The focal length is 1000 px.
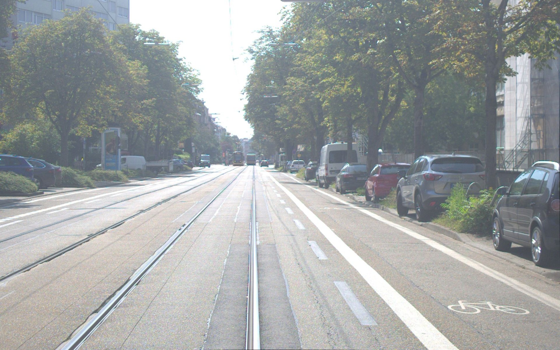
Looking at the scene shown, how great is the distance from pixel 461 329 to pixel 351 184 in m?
35.8

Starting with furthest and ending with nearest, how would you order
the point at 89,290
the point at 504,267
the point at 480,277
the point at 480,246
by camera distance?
1. the point at 480,246
2. the point at 504,267
3. the point at 480,277
4. the point at 89,290

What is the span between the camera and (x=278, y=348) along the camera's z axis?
7.84 metres

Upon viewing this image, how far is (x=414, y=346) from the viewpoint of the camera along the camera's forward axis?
817 cm

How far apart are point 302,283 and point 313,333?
3.41m

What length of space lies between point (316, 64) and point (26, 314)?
5162cm

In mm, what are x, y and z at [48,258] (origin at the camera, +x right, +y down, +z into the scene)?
(-3370, 1276, 14664)

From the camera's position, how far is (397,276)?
1300 centimetres

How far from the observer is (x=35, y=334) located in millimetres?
8546

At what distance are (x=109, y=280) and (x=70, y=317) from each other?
276 cm

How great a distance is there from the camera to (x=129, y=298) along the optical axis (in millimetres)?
10614

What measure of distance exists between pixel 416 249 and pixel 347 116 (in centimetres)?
4510

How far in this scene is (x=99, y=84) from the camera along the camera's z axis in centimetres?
6353

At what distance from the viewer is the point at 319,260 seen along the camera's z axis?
14633 mm

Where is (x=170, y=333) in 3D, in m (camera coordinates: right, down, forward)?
(-0.93, 1.39, 8.63)

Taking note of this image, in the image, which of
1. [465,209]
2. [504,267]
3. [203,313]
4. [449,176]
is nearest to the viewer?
[203,313]

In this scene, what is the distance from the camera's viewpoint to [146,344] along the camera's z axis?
26.5 feet

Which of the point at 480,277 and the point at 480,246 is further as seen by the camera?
the point at 480,246

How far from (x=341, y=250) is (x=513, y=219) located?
2.94 m

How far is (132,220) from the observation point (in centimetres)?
2316

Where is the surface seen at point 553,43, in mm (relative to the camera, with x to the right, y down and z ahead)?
(6150, -2834, 22303)

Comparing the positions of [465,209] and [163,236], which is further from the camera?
[465,209]

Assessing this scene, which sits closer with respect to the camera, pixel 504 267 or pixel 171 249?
pixel 504 267
